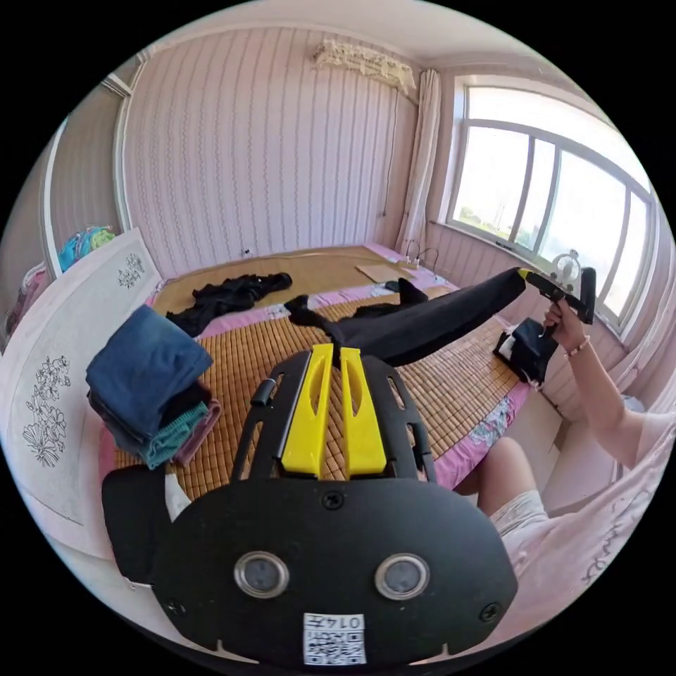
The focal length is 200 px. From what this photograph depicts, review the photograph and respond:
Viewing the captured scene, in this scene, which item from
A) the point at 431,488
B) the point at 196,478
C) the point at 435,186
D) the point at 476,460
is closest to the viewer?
the point at 431,488

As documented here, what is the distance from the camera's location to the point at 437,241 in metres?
2.044

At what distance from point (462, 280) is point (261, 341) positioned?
2147 mm

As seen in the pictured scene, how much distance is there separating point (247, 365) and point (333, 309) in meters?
0.583

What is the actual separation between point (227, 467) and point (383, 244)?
2687 millimetres

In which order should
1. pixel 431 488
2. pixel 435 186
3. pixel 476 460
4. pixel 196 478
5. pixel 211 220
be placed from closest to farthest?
pixel 431 488 → pixel 196 478 → pixel 476 460 → pixel 211 220 → pixel 435 186

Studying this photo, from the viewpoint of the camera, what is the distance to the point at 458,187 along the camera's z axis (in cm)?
167.0

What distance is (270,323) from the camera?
1.018 m

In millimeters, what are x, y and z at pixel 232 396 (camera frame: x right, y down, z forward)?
(-417, 201, 679)

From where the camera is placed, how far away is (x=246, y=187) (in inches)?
52.31

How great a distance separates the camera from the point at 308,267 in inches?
63.88

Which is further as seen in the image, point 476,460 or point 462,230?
point 462,230

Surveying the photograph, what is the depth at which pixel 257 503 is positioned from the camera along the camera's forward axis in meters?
0.043

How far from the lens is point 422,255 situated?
2253mm

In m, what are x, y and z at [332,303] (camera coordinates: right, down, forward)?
(-0.053, -0.247, 1.194)

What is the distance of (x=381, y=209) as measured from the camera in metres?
2.028

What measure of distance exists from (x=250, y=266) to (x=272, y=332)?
3.387 feet

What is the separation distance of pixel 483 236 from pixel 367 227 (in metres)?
1.347

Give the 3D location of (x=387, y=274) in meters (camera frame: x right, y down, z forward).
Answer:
(0.394, -0.580, 1.576)

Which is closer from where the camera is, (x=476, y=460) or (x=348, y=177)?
(x=476, y=460)

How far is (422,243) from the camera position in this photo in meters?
2.190

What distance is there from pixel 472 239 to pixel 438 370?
178.9cm

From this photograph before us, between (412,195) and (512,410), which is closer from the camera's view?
(512,410)
